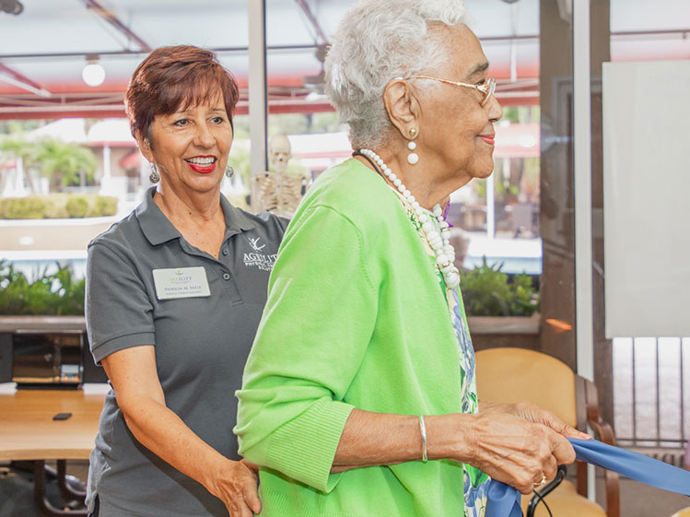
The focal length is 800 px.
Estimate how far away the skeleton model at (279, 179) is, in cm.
340.0
